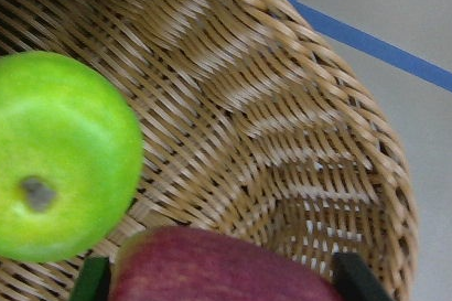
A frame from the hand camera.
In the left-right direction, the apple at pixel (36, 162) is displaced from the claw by 62 mm left.
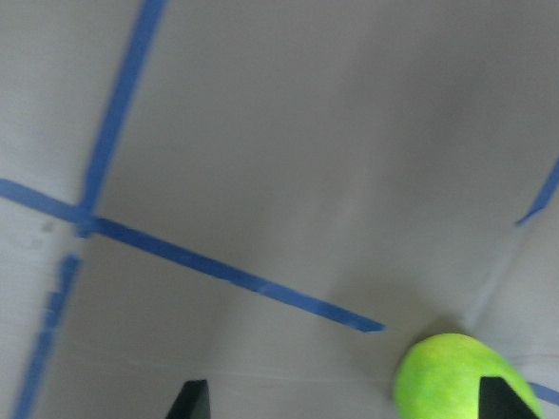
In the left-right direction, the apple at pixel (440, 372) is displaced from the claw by 64 mm right.
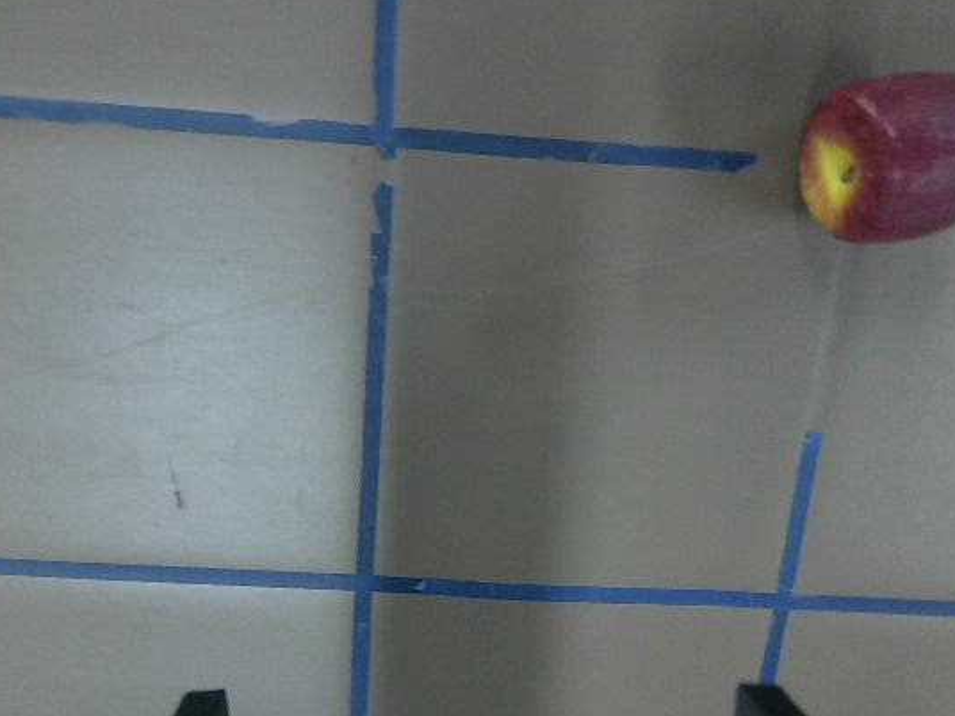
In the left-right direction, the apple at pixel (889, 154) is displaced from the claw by 192 mm right.
